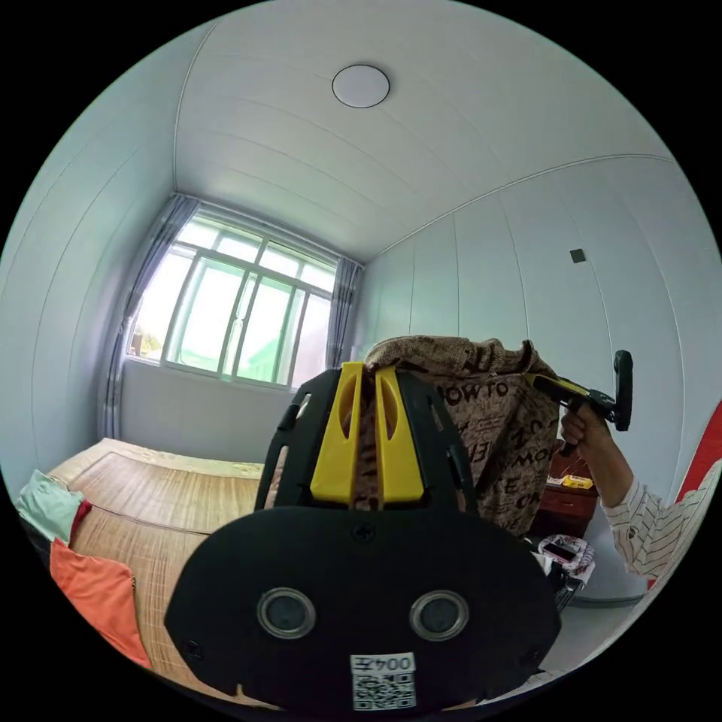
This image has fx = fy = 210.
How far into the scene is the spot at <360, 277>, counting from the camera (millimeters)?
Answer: Close to 3732 mm.
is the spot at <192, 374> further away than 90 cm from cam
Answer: Yes
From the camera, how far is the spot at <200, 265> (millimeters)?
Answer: Depth: 2228 mm.
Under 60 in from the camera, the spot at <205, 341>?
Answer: No
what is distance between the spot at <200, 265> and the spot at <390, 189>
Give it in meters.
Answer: roughly 2.780 m
